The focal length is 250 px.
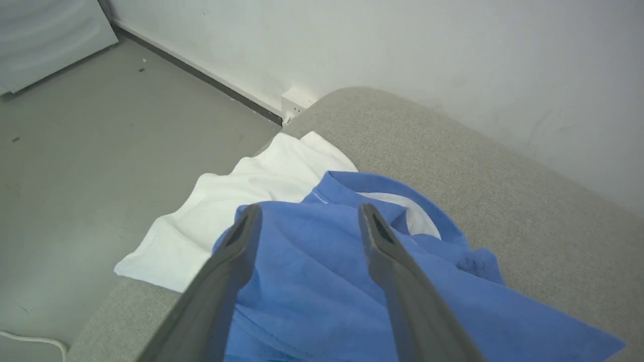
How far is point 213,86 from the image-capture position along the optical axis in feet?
3.542

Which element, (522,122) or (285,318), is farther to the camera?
(522,122)

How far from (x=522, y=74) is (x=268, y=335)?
0.468 m

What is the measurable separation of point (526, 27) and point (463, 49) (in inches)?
3.32

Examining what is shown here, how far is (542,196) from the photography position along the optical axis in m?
0.281

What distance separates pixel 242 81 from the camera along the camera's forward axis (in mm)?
891

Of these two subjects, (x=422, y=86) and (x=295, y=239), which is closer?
(x=295, y=239)

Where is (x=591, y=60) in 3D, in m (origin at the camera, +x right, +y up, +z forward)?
(0.352, 0.150, 0.297)

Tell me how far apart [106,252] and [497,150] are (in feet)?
2.825

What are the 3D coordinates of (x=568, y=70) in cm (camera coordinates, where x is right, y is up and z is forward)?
(34.1, 14.5, 32.0)

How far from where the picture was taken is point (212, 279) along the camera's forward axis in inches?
2.63

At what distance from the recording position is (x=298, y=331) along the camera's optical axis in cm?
13.9

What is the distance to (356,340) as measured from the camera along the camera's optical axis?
0.141 m

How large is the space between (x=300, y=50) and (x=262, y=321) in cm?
61.9

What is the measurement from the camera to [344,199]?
206 mm

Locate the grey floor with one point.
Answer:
(75,126)

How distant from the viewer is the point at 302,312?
14.3 cm

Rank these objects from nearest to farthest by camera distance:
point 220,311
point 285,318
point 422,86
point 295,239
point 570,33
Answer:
point 220,311 < point 285,318 < point 295,239 < point 570,33 < point 422,86
